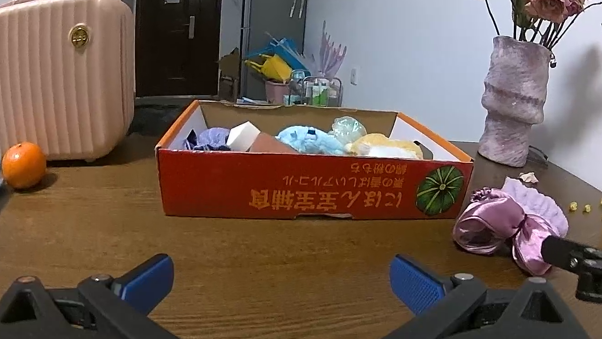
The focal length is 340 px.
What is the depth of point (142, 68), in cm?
430.6
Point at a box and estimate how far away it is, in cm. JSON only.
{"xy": [199, 184], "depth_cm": 31.2}
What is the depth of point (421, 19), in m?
1.180
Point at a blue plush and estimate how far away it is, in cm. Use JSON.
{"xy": [311, 141], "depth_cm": 41.1}
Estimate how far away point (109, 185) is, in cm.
37.5
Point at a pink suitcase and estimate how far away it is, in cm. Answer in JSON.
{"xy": [40, 69], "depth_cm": 35.0}
